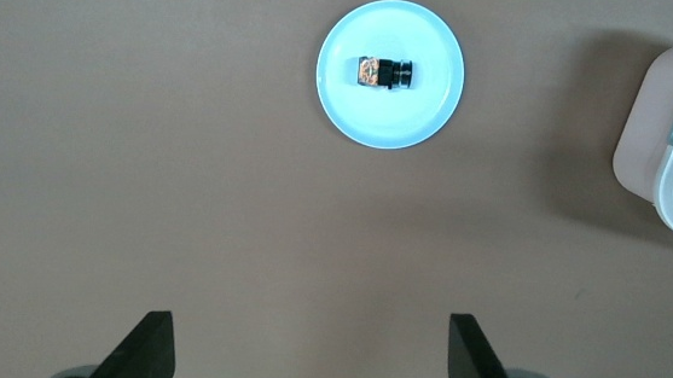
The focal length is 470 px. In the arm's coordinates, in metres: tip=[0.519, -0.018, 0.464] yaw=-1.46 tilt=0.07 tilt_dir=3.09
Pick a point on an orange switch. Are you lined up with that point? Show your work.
Orange switch: pixel (383, 71)
Going straight down, the gripper lands at: (337, 154)
Error right in the image: about 0.059 m
Error up in the image: about 0.106 m
Image right, in the arm's axes = (cos(yaw), sin(yaw)) = (cos(-1.46), sin(-1.46)) = (0.111, -0.994)
Image up, in the arm's axes = (-sin(yaw), cos(yaw)) = (0.994, 0.111)
Move = error right * image right + error up * image up = 0.059 * (0.111, -0.994) + 0.106 * (0.994, 0.111) = (0.112, -0.047) m
Target = tip + move = (0.519, -0.018) + (0.112, -0.047) = (0.631, -0.065) m
Length of the move = sqrt(0.112^2 + (-0.047)^2) = 0.121 m
Lined up (within 0.02 m)? 0.121 >= 0.02, so no
